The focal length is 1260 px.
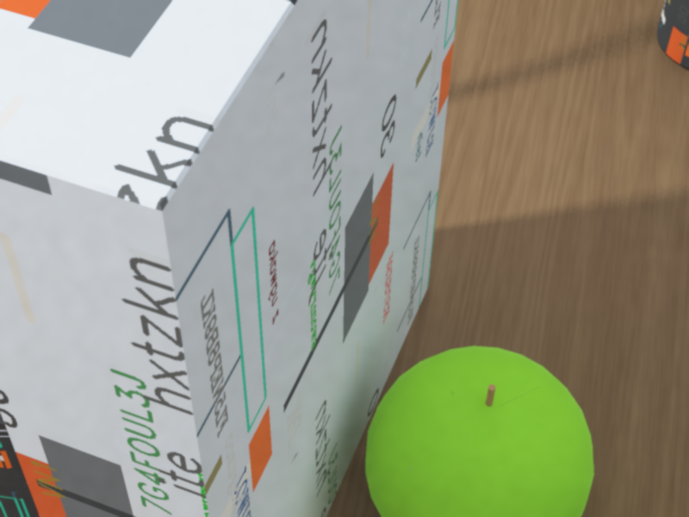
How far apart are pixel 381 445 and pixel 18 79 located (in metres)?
0.23

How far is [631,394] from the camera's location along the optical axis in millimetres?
526

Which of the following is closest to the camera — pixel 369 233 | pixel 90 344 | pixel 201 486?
pixel 90 344

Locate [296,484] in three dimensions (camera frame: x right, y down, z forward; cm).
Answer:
(-1.6, 7.5, 41.9)

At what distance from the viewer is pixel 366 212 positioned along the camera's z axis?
396 millimetres

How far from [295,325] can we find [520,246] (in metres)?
0.24

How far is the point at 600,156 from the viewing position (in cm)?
61.1

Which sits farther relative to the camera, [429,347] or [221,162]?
[429,347]

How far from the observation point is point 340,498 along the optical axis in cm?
49.4

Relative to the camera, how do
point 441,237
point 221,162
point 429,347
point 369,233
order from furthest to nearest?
point 441,237 > point 429,347 > point 369,233 > point 221,162

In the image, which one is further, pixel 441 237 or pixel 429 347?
pixel 441 237

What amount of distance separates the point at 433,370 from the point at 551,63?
25.9cm

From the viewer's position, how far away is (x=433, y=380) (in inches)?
17.47

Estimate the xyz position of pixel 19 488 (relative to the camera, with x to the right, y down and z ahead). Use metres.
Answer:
(-0.111, 0.079, 0.432)

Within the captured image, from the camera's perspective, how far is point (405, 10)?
36.5cm

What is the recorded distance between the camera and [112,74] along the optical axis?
0.25 meters

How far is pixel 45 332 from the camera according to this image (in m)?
0.28

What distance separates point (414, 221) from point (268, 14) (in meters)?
0.22

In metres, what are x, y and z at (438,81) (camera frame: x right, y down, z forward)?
(0.033, -0.062, 0.443)

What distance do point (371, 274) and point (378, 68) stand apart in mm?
97

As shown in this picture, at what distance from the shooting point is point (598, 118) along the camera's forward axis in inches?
24.71

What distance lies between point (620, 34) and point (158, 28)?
45.0cm

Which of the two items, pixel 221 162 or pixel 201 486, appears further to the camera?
pixel 201 486
